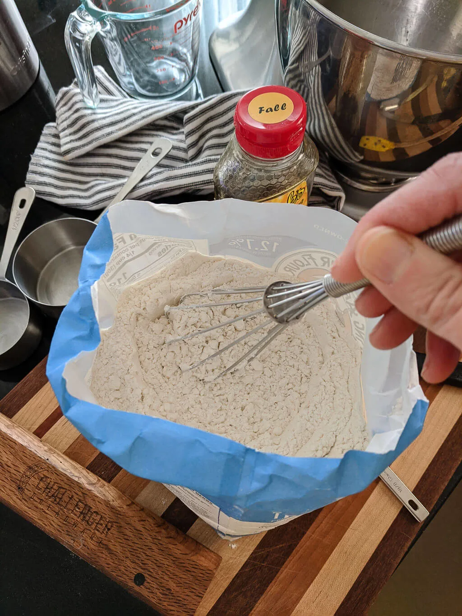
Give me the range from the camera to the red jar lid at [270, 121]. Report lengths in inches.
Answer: 17.9 inches.
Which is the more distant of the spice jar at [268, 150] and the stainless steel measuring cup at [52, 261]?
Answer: The stainless steel measuring cup.
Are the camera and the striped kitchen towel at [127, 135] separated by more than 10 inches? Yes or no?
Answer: Yes.
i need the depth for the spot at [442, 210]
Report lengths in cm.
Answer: 36.5 centimetres.
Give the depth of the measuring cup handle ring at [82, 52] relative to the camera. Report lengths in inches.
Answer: 21.3 inches.
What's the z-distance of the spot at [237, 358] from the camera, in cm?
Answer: 49.7 centimetres.
